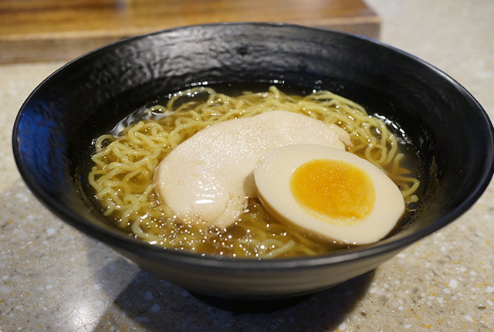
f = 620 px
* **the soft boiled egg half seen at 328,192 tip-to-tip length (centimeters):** 5.5
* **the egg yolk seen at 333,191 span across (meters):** 0.031
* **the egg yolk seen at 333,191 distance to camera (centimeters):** 22.2
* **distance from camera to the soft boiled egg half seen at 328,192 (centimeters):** 22.1
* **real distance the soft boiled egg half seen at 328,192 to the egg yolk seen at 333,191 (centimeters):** 0.2
